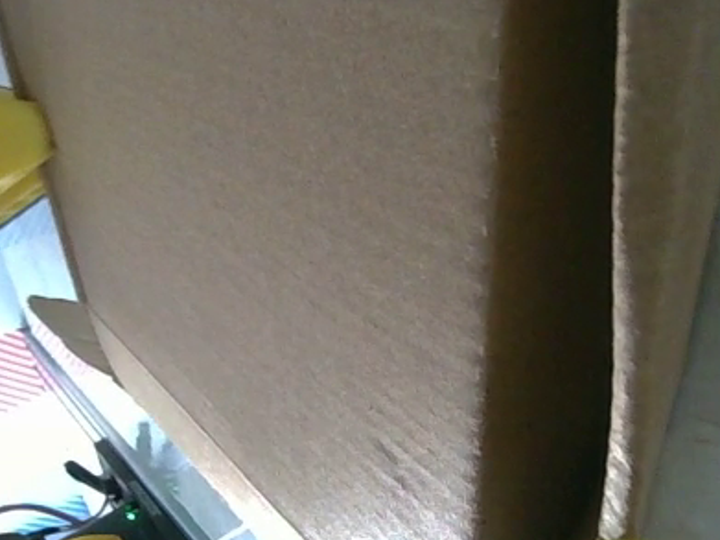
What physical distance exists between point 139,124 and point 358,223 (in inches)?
3.18

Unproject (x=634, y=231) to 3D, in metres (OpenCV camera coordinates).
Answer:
(0.036, -0.005, 0.095)

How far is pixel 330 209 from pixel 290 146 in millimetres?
15

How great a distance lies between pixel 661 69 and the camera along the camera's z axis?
8.6cm

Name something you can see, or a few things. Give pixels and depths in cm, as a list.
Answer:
- box (326, 188): 13.5 cm

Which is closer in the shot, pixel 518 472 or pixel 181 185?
pixel 518 472

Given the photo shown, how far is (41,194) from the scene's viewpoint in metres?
0.27

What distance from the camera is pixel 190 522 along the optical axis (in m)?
0.44

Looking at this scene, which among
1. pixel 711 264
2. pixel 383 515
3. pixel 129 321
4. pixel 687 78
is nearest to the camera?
pixel 687 78

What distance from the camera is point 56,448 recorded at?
81.3 centimetres

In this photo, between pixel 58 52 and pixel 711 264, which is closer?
pixel 711 264

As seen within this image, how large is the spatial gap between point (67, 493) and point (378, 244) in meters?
0.84

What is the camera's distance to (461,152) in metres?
0.11

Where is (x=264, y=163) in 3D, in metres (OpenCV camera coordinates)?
(-0.019, -0.022, 0.148)

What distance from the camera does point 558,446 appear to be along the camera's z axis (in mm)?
131

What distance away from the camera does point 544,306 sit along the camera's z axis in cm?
11.8

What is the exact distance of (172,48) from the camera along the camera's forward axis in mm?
158

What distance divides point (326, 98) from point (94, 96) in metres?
0.10
